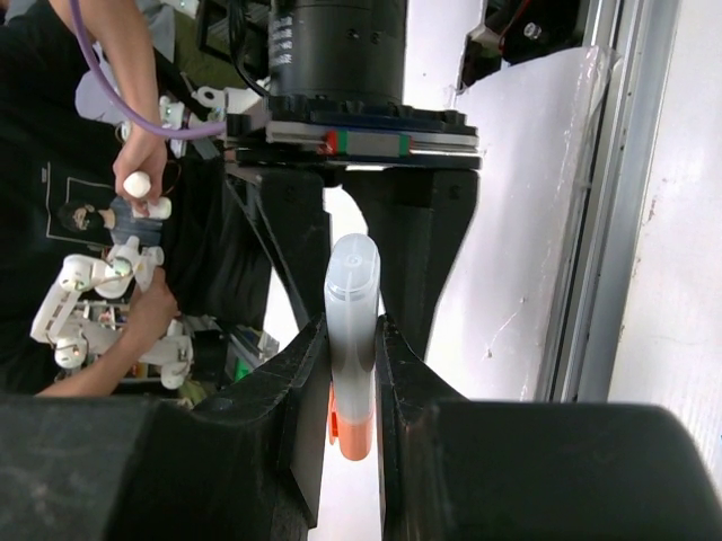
Q: Is the separation between the surface at <51, 107> and the camera under 100 centimeters?
A: Yes.
Q: Is the separation between the surface at <86, 424> and the camera under 7.4 centimeters?
A: Yes.
Q: Is the separation between the surface at <341, 116> and the camera under 30 centimeters?
A: Yes.
Q: Is the separation between the surface at <648, 51> and the camera under 52 centimeters?
A: Yes.
